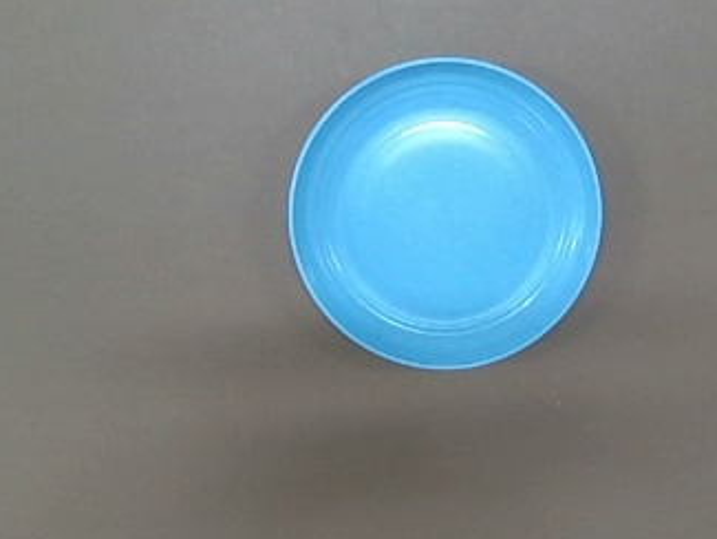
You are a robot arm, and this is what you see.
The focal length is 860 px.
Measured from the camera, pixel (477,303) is 22.1 inches away.
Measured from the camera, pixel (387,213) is 21.9 inches away.
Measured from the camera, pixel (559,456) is 23.0 inches away.
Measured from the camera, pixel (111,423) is 23.6 inches away.
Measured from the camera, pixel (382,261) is 22.1 inches away.
